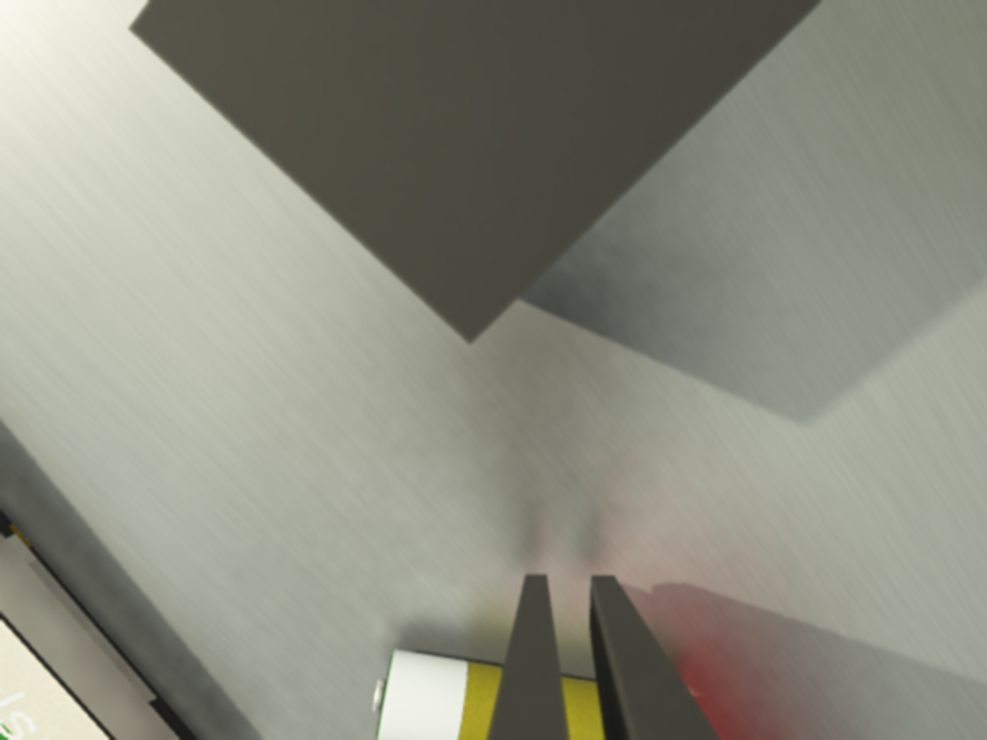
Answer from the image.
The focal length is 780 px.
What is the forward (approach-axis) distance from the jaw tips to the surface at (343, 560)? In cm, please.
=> about 0.7 centimetres
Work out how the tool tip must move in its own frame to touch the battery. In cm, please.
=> left 1.6 centimetres, down 1.5 centimetres and back 0.4 centimetres
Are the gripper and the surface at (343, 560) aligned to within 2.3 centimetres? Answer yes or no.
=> no
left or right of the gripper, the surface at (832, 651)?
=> right
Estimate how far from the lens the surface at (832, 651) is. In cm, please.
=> about 13.0 centimetres
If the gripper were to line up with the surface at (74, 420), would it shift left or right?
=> left
